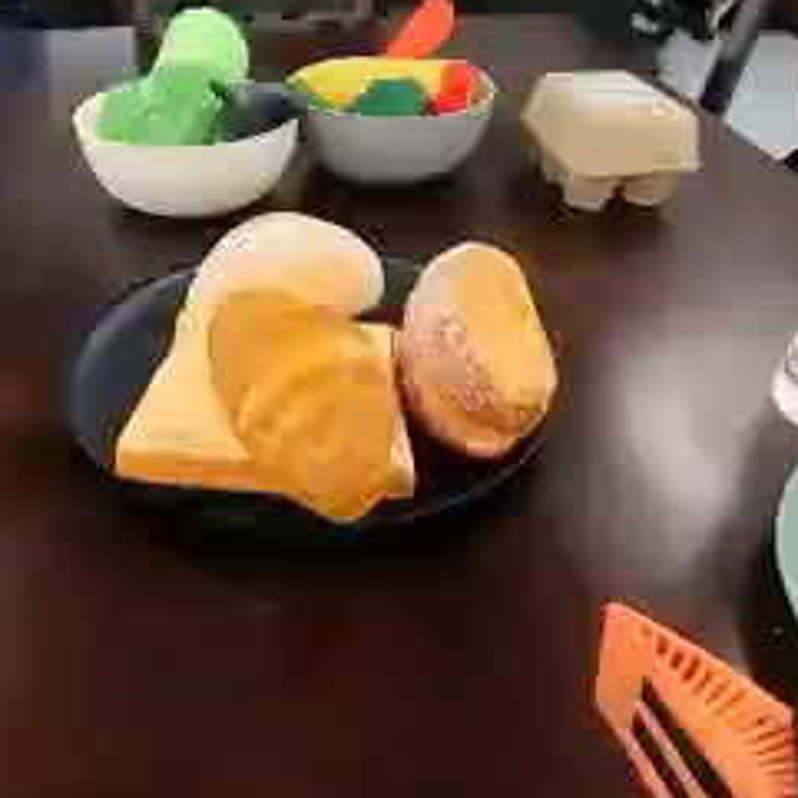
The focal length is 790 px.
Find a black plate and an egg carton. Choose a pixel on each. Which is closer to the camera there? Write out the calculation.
Black plate: at (117, 485), depth ≈ 35.0 cm
Egg carton: at (610, 134), depth ≈ 55.6 cm
Depths: 35.0 < 55.6
Closer to the camera: black plate
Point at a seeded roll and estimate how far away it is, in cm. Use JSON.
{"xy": [478, 352], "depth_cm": 34.4}
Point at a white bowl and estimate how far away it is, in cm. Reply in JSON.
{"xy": [183, 173], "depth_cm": 53.6}
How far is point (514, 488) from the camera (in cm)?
35.5
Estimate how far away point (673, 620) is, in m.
0.30
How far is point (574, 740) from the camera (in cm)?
26.0
